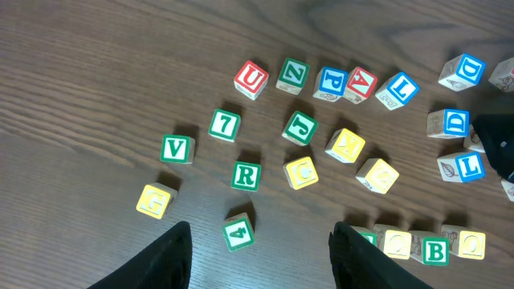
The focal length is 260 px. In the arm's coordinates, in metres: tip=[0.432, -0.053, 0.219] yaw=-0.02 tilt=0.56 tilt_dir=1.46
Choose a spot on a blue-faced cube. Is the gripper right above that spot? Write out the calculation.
Blue-faced cube: at (463, 69)
Where the gripper would land: (247, 192)
Gap right in the picture ≈ 0.254 m
Gap up in the picture ≈ 0.147 m
Picture right, in the arm's axes = (cos(yaw), sin(yaw)) = (cos(-0.02), sin(-0.02)) = (1.000, -0.020)
Picture up, in the arm's axes = (-sin(yaw), cos(yaw)) = (0.020, 1.000)
Move = gap right · picture right + gap up · picture up = 0.254 · (1.000, -0.020) + 0.147 · (0.020, 1.000) = (0.257, 0.142) m
Target = tip + move = (0.432, -0.053) + (0.257, 0.142) = (0.689, 0.089) m
Distance to move = √(0.257² + 0.142²) = 0.294 m
Lined up (within 0.02 m)? 0.294 ≥ 0.02, so no
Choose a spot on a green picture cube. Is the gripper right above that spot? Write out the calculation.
Green picture cube: at (245, 176)
Where the gripper would land: (247, 192)
Gap right in the picture ≈ -0.003 m
Gap up in the picture ≈ 0.019 m
Picture right, in the arm's axes = (cos(yaw), sin(yaw)) = (cos(-0.02), sin(-0.02)) = (1.000, -0.020)
Picture up, in the arm's axes = (-sin(yaw), cos(yaw)) = (0.020, 1.000)
Move = gap right · picture right + gap up · picture up = -0.003 · (1.000, -0.020) + 0.019 · (0.020, 1.000) = (-0.003, 0.019) m
Target = tip + move = (0.432, -0.053) + (-0.003, 0.019) = (0.429, -0.034) m
Distance to move = √((-0.003)² + 0.019²) = 0.019 m
Lined up (within 0.02 m)? 0.019 < 0.02, so yes
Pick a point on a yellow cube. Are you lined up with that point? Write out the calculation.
Yellow cube: at (299, 168)
Where the gripper would land: (247, 192)
Gap right in the picture ≈ 0.056 m
Gap up in the picture ≈ 0.027 m
Picture right, in the arm's axes = (cos(yaw), sin(yaw)) = (cos(-0.02), sin(-0.02)) = (1.000, -0.020)
Picture up, in the arm's axes = (-sin(yaw), cos(yaw)) = (0.020, 1.000)
Move = gap right · picture right + gap up · picture up = 0.056 · (1.000, -0.020) + 0.027 · (0.020, 1.000) = (0.057, 0.026) m
Target = tip + move = (0.432, -0.053) + (0.057, 0.026) = (0.489, -0.027) m
Distance to move = √(0.057² + 0.026²) = 0.063 m
Lined up (within 0.02 m)? 0.063 ≥ 0.02, so no
